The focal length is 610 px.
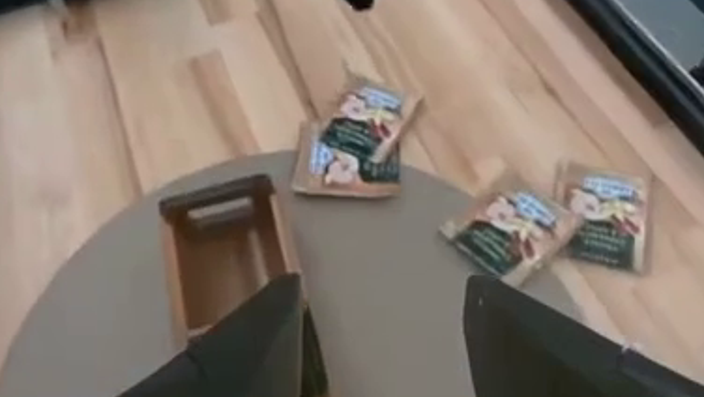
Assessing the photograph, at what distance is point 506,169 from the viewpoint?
0.44 metres

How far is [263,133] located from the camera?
46.7 cm

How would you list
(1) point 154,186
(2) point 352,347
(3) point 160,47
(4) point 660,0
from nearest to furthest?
(2) point 352,347
(1) point 154,186
(3) point 160,47
(4) point 660,0

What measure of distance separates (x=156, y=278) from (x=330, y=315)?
121 mm

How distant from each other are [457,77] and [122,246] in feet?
0.94

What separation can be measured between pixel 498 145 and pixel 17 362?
36.2 cm

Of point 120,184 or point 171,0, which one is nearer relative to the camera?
point 120,184

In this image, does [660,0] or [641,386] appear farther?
[660,0]

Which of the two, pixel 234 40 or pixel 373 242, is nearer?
pixel 373 242

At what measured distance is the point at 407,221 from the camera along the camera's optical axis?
1.391 feet

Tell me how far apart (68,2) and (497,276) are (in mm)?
453

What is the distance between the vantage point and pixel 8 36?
533 mm

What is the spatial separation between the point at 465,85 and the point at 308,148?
0.453 ft

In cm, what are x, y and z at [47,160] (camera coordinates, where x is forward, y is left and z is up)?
(46.2, 23.7, 3.0)

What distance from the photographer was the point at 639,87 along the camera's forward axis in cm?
47.9

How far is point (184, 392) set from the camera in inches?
2.46

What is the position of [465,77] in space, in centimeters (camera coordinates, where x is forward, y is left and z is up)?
(48.9, -9.0, 9.7)

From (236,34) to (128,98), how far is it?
108 millimetres

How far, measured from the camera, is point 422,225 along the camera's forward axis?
0.42m

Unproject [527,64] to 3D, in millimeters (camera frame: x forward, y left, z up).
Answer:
(493, -141, 108)

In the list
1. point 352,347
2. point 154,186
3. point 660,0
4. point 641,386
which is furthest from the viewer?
point 660,0

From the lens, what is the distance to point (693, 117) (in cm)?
44.8

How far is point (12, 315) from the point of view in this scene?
0.40 metres
